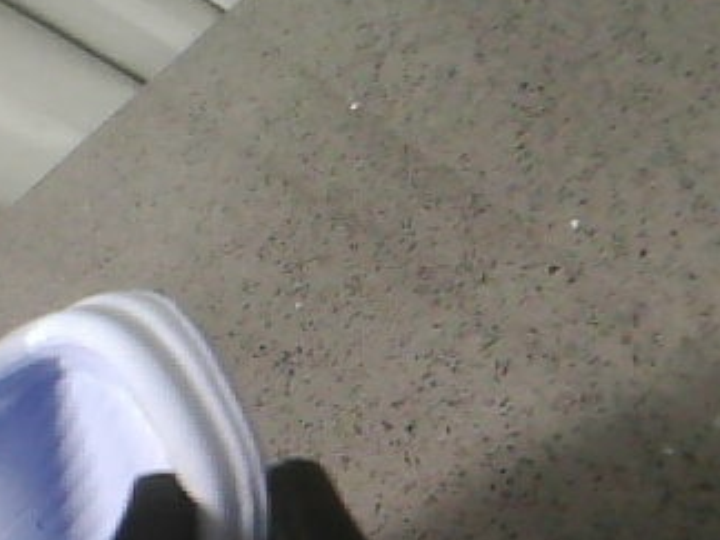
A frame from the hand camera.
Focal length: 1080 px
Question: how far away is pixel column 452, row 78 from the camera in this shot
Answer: 44.7cm

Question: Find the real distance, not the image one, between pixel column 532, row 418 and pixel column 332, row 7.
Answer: 26.4cm

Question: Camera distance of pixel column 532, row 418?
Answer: 34.9cm

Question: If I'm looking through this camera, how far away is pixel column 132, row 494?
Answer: 10.5cm

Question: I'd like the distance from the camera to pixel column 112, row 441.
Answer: 15.3cm

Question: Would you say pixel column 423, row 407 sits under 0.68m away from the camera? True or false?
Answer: true

